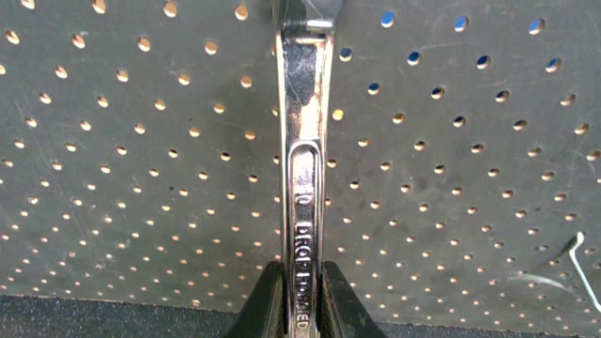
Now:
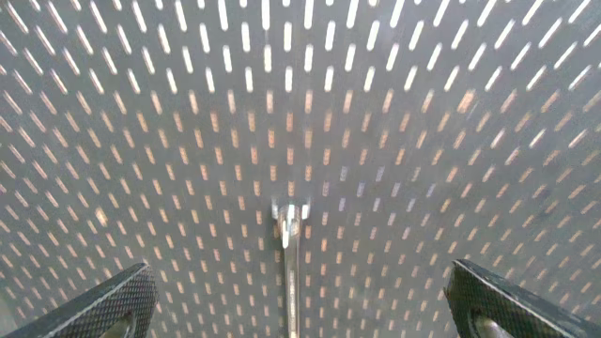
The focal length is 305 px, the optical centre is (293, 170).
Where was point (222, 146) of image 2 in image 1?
out of view
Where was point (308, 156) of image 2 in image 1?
out of view
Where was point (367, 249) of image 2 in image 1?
[459, 105]
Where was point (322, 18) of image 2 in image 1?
out of view
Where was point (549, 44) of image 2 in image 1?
out of view
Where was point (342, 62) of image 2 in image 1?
out of view
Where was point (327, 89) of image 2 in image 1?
out of view
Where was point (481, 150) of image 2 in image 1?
out of view
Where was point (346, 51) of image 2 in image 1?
out of view
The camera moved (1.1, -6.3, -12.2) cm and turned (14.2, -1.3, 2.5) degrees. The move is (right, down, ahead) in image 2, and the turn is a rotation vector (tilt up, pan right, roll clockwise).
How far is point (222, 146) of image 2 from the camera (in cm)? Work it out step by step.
Same point in image 1: out of view, so can't triangulate
Estimated depth ~ 21.7 cm
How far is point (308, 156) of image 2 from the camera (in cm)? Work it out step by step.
Same point in image 1: out of view, so can't triangulate
Estimated depth ~ 21.6 cm
